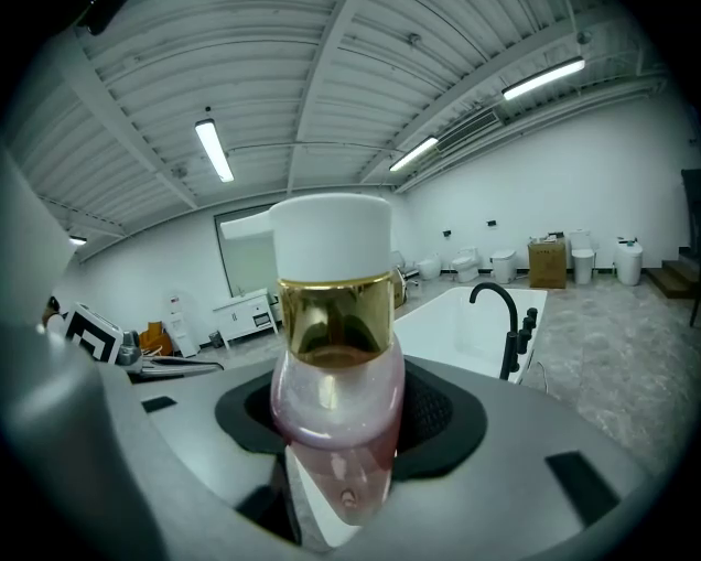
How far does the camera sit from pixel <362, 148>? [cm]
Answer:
The depth is 261 centimetres.
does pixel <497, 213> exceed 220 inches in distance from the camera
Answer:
No
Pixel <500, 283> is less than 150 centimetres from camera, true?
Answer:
No
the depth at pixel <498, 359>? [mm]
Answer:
Depth: 853 millimetres.
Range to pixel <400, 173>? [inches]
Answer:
Pixel <400, 173> sits about 155 inches away.
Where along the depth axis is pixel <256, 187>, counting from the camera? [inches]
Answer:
It's 114 inches away.
